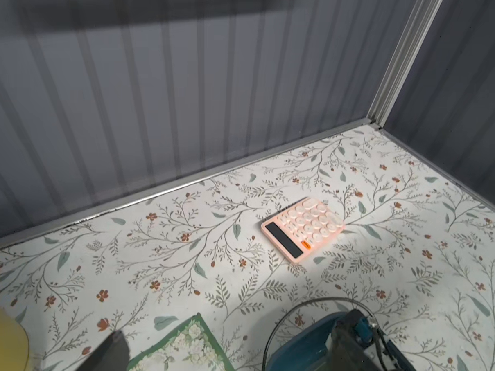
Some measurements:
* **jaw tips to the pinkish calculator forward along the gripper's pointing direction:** 33.2 cm.
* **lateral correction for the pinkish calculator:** Right.
